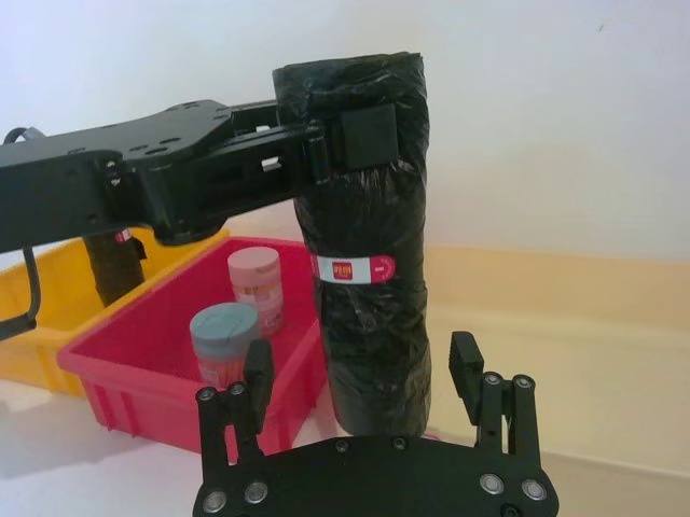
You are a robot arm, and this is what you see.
The distance between the lens and point (137, 257) is 460 mm.
Straight-line distance, point (289, 251) to point (29, 173): 353 mm.
The distance between the lens and point (202, 215) is 115 mm.
The depth of point (473, 55) is 397 mm.
